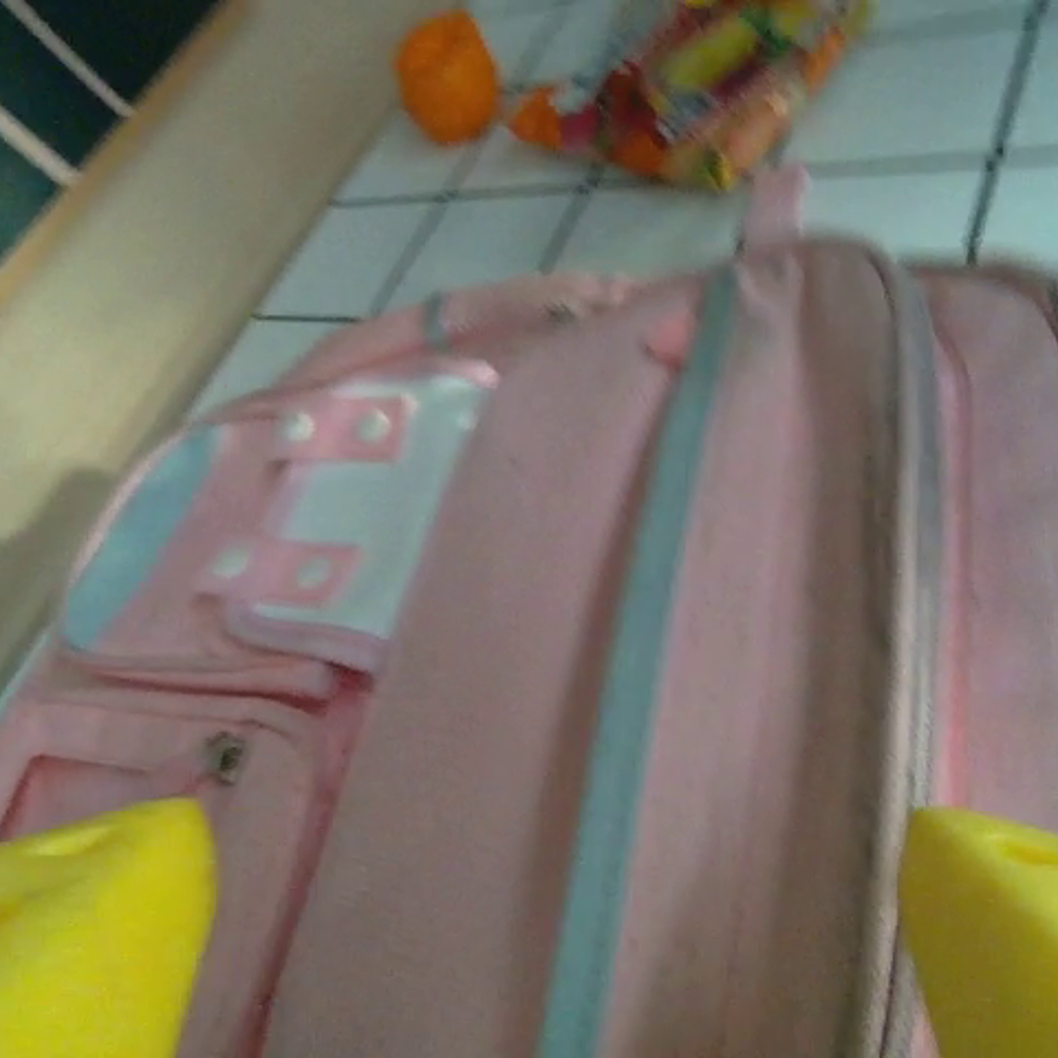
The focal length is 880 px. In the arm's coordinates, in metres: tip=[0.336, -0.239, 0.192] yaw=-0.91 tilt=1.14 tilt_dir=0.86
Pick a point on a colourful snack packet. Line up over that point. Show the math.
Colourful snack packet: pixel (721, 60)
Going straight down, the gripper lands at: (730, 974)
Gap right in the picture ≈ 0.034 m
Gap up in the picture ≈ 0.415 m
Picture right, in the arm's axes = (cos(yaw), sin(yaw)) = (cos(-0.91), sin(-0.91)) = (0.614, -0.790)
Picture up, in the arm's axes = (-sin(yaw), cos(yaw)) = (0.790, 0.614)
Move = gap right · picture right + gap up · picture up = 0.034 · (0.614, -0.790) + 0.415 · (0.790, 0.614) = (0.349, 0.228) m
New position = tip + move = (0.336, -0.239) + (0.349, 0.228) = (0.685, -0.011) m
Distance to move = √(0.349² + 0.228²) = 0.417 m
Lined up already (within 0.02 m)? 0.417 ≥ 0.02, so no
